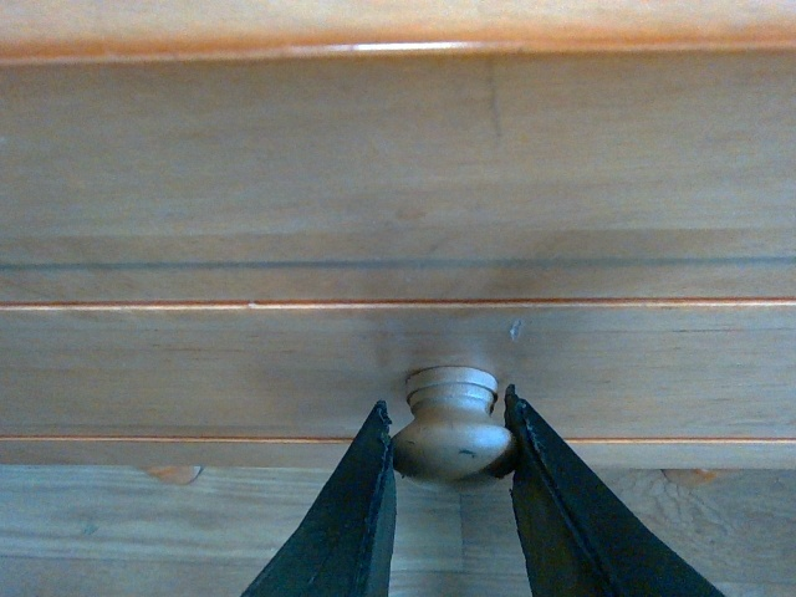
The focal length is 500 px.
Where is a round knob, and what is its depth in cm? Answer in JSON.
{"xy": [452, 447], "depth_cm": 8.3}
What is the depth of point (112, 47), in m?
0.05
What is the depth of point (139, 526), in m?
0.41
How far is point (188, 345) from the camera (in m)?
0.08
